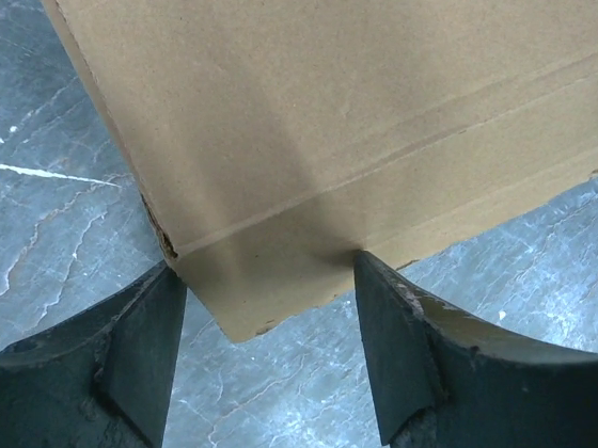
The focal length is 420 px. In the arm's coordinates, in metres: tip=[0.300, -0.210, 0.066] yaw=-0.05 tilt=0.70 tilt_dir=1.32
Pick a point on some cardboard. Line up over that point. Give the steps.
Cardboard: pixel (307, 108)
Spot straight below the gripper: (265, 260)
Offset right in the picture ≈ 0.007 m
Offset up in the picture ≈ 0.052 m
Picture right, in the arm's axes = (cos(yaw), sin(yaw)) = (cos(-0.05), sin(-0.05)) = (0.999, -0.050)
Picture up, in the arm's axes = (-sin(yaw), cos(yaw)) = (0.050, 0.999)
Move = offset right × picture right + offset up × picture up = 0.007 × (0.999, -0.050) + 0.052 × (0.050, 0.999) = (0.010, 0.052) m
New position = tip + move = (0.300, -0.210) + (0.010, 0.052) = (0.310, -0.158) m
Distance to move = √(0.010² + 0.052²) = 0.053 m
Lined up already (within 0.02 m)? 0.053 ≥ 0.02, so no
